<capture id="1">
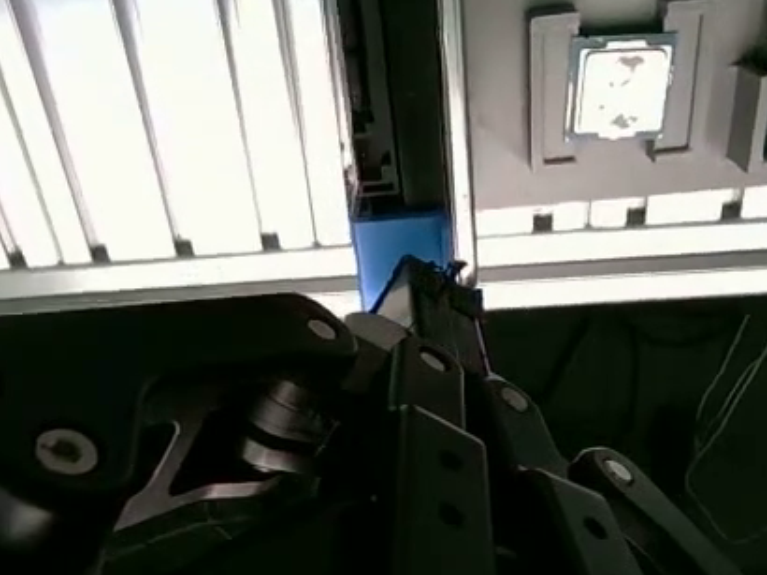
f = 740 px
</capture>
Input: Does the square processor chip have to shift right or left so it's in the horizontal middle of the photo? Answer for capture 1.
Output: left
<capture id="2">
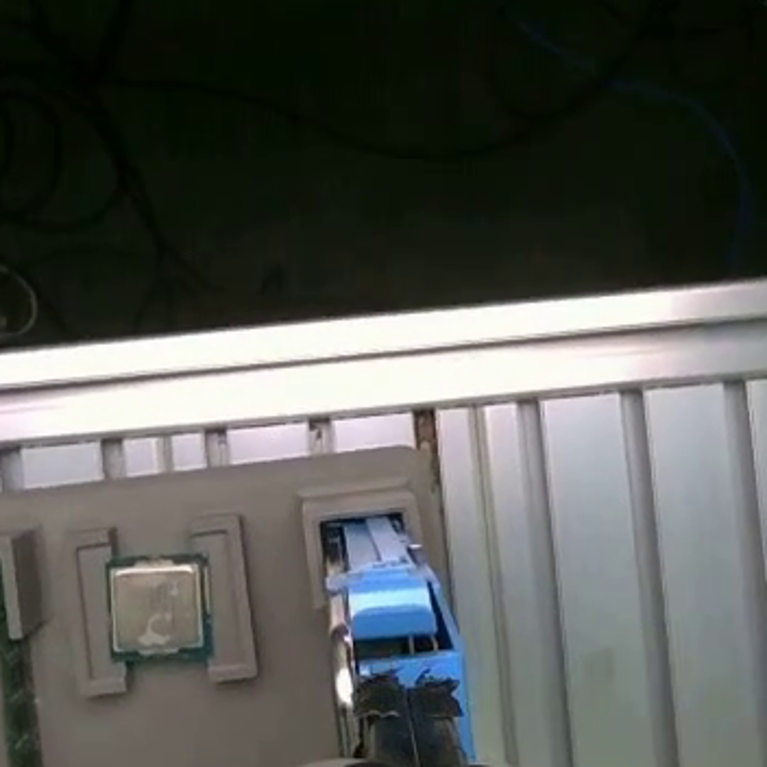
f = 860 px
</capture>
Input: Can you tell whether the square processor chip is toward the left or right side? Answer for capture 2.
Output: left
